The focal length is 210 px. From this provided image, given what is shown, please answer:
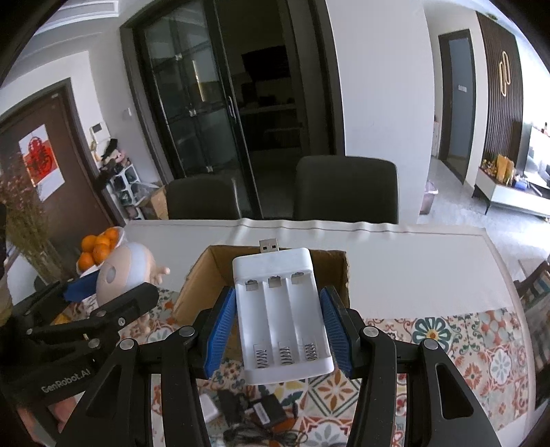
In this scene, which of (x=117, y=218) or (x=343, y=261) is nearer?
(x=343, y=261)

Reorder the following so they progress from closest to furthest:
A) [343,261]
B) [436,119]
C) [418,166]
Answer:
[343,261] → [418,166] → [436,119]

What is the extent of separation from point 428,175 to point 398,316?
105.99 inches

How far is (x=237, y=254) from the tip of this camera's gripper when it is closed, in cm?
23.3

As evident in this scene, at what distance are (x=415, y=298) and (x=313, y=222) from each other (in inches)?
13.69

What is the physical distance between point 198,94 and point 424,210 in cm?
213.0

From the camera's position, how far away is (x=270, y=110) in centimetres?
280.2

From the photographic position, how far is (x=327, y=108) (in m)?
1.225

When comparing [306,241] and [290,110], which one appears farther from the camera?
[290,110]

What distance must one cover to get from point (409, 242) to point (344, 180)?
31.8 centimetres

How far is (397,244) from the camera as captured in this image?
0.486m

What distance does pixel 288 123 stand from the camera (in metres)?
2.905

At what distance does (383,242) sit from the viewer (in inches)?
19.76

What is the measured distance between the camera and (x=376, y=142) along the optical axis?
3.674 ft

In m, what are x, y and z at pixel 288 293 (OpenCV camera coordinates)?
(0.006, 0.031, 0.113)

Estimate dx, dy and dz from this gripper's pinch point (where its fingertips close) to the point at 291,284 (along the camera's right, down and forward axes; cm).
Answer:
(0.6, -1.0, -1.3)

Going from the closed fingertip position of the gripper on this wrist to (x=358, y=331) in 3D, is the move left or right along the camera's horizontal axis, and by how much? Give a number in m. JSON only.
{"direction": "right", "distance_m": 0.030}

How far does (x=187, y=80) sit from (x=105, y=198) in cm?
139.3

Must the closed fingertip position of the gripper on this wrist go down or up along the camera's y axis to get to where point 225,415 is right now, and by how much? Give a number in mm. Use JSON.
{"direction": "down", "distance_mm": 244}

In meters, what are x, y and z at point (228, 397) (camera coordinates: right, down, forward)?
(-0.080, 0.259, 0.264)

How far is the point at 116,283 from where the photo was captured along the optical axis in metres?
0.115

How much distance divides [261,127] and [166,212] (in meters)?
2.057

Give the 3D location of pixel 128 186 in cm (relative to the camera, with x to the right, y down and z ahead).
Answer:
(-142.7, -47.6, 161.1)

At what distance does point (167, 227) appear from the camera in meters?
0.731

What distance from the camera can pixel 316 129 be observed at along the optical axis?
4.494 ft

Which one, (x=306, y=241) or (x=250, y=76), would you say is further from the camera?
(x=250, y=76)

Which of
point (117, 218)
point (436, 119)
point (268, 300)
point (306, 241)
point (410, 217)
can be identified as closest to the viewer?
point (268, 300)
